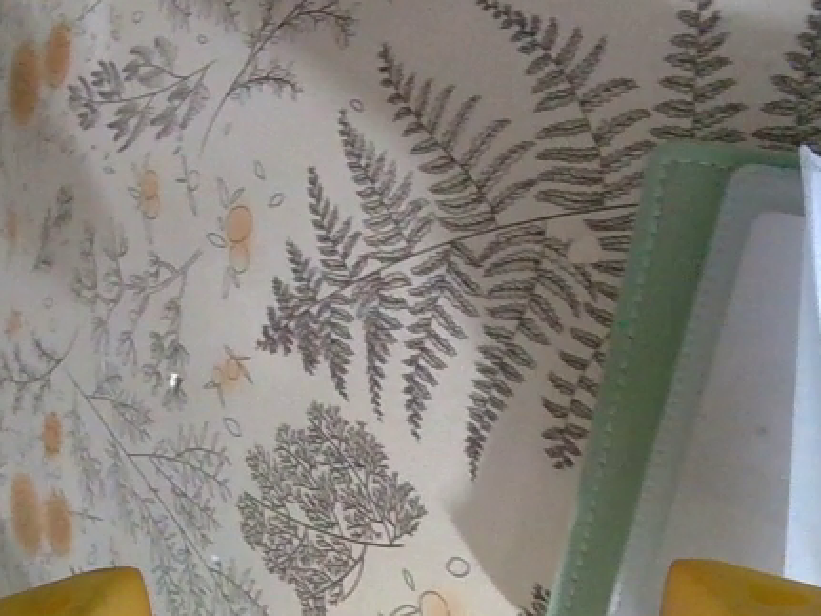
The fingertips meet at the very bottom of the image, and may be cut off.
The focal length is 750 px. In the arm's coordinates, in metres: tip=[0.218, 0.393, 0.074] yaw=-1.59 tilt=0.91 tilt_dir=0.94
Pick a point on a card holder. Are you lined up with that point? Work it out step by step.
Card holder: at (635, 435)
Where the gripper would land if it went straight down: (636, 522)
Gap right in the image: about 0.001 m
Gap up in the image: about 0.015 m
Image right, in the arm's axes = (cos(yaw), sin(yaw)) = (cos(-1.59), sin(-1.59)) = (-0.019, -1.000)
Image up, in the arm's axes = (-sin(yaw), cos(yaw)) = (1.000, -0.019)
Move = gap right * image right + gap up * image up = 0.001 * (-0.019, -1.000) + 0.015 * (1.000, -0.019) = (0.015, -0.001) m
New position = tip + move = (0.218, 0.393) + (0.015, -0.001) = (0.233, 0.392) m
Length of the move = sqrt(0.015^2 + (-0.001)^2) = 0.015 m
Lined up (within 0.02 m)? 0.015 < 0.02, so yes
